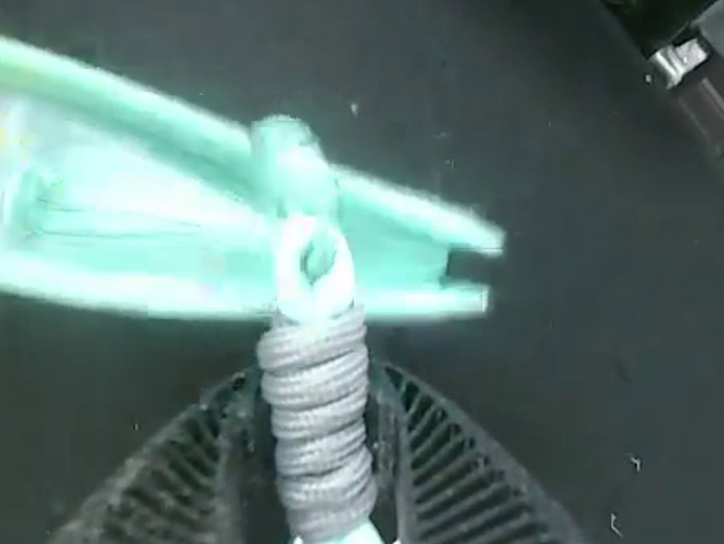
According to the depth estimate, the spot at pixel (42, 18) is thirty-four centimetres from the camera.
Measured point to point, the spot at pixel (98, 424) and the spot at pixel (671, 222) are thirty-one centimetres apart.
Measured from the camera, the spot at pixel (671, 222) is forty-one centimetres away.
